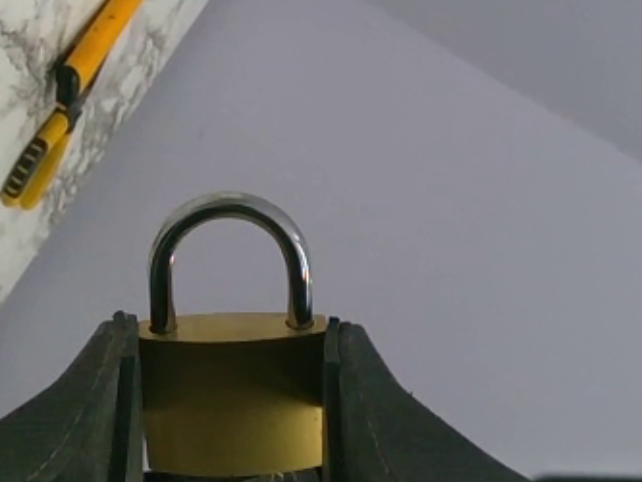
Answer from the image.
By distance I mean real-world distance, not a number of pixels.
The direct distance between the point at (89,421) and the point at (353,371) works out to 4.0 cm.
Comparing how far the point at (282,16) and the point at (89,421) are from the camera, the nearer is the point at (89,421).
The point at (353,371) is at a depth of 11.4 cm.
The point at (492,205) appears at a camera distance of 91.3 cm.
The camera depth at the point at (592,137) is 95.7 cm.
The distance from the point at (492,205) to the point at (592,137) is 16.4 cm.
